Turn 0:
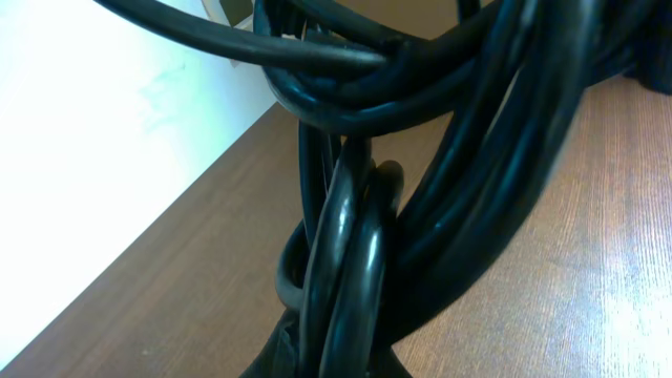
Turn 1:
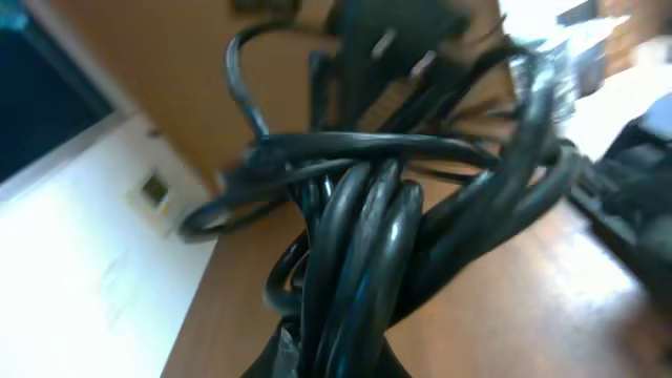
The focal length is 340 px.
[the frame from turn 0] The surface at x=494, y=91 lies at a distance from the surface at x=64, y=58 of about twenty-three inches.
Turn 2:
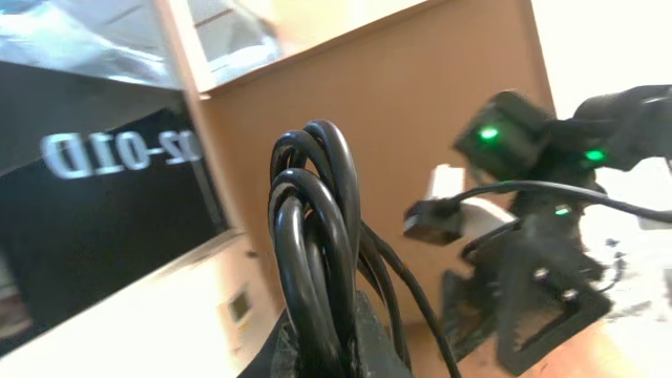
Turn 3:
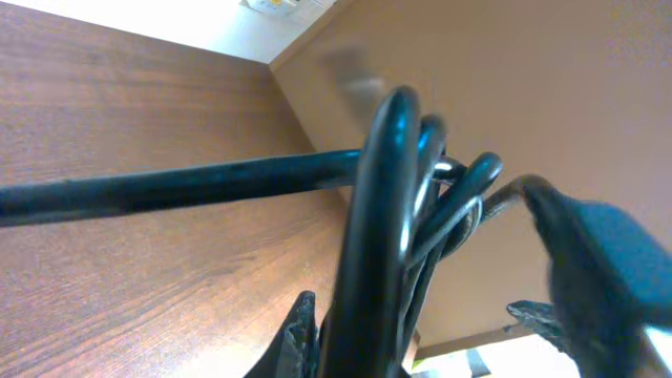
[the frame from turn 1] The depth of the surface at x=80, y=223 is twenty-three inches.
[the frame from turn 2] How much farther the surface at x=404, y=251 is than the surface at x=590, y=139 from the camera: twenty-six inches.
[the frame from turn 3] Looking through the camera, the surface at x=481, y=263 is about thirty inches away.
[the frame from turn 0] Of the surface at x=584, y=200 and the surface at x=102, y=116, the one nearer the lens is the surface at x=584, y=200.
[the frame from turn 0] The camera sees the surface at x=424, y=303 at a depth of three inches.
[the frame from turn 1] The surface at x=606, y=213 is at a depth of seventeen inches.
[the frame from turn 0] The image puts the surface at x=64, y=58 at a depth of eighteen inches.
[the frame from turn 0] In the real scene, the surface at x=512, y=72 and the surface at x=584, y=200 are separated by eighteen inches, point to point.
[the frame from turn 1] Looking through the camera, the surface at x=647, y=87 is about seventy-six inches away.
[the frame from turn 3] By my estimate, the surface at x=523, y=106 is twenty-seven inches from the camera.
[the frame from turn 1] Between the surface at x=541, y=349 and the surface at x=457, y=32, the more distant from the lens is the surface at x=541, y=349.
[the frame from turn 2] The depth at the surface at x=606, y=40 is sixty-three inches.
